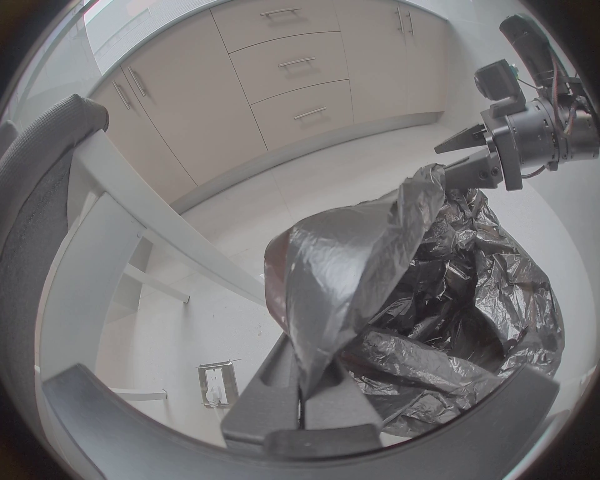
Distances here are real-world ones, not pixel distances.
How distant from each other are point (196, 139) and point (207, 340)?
0.732 meters

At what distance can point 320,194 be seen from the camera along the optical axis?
1.937 ft

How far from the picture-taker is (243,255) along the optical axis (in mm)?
511

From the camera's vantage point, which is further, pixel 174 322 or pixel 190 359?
pixel 174 322

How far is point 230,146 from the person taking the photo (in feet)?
1.991

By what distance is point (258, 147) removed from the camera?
654 mm

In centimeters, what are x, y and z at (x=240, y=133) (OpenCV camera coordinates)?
(-24.7, -44.8, 58.1)

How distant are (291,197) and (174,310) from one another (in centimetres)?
59.7

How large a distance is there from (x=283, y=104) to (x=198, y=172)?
0.479 m

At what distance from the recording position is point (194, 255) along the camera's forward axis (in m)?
0.127

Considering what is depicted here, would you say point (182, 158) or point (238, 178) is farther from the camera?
point (238, 178)

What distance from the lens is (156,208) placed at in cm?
9.2

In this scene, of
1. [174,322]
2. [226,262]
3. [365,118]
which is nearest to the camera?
[226,262]

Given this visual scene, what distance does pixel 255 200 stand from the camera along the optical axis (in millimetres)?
673

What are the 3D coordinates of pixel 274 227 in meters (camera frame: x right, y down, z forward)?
(-0.084, -0.042, 0.549)

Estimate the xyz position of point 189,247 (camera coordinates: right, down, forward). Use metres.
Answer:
(-0.094, 0.007, 0.122)

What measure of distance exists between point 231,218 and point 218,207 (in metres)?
0.151

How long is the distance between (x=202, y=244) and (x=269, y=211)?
1.588 feet

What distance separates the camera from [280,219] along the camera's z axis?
0.563 m

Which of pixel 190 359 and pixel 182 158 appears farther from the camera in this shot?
pixel 182 158

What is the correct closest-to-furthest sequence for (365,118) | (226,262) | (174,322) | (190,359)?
(226,262) → (190,359) → (174,322) → (365,118)

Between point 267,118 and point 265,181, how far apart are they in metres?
0.285

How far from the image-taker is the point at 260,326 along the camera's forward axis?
0.365 metres
